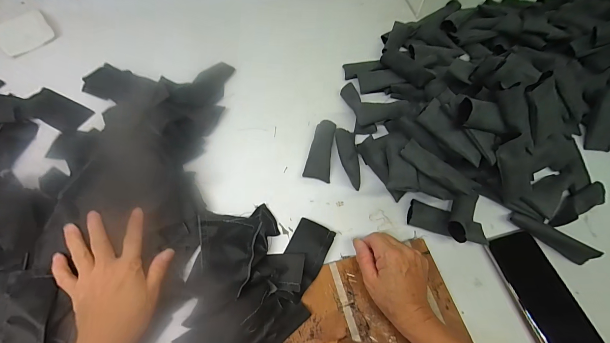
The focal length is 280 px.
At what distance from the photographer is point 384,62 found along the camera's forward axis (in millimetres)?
512

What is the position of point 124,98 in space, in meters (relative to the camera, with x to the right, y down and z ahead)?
(-0.317, -0.128, 0.495)

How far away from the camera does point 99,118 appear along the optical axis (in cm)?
48.1

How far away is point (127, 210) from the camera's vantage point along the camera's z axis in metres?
0.362

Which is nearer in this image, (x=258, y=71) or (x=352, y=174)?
(x=352, y=174)

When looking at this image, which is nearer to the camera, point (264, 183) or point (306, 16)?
point (264, 183)

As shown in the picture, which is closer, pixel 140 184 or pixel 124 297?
pixel 124 297

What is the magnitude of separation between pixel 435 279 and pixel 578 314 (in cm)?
18.2

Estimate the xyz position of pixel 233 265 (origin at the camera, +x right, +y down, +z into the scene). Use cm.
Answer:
(-9.0, 11.7, 35.1)

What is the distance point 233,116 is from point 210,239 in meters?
0.223

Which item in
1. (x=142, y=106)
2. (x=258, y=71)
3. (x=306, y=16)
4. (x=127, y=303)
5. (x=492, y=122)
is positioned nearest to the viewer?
(x=127, y=303)

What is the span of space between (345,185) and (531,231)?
0.278 metres

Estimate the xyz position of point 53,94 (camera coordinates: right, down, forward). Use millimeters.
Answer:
(-450, -138, 503)

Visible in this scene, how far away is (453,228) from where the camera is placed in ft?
1.217

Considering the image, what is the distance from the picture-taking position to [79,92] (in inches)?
19.98

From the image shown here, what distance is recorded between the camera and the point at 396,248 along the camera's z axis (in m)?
0.333

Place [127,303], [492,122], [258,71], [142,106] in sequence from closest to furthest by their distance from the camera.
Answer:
[127,303]
[492,122]
[142,106]
[258,71]

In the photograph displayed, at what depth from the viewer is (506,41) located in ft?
1.876

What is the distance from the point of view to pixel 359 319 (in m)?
0.342

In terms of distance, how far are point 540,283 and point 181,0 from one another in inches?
34.33

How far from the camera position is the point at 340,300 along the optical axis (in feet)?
1.153

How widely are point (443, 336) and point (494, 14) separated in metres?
0.645

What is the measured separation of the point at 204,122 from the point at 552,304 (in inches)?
22.85
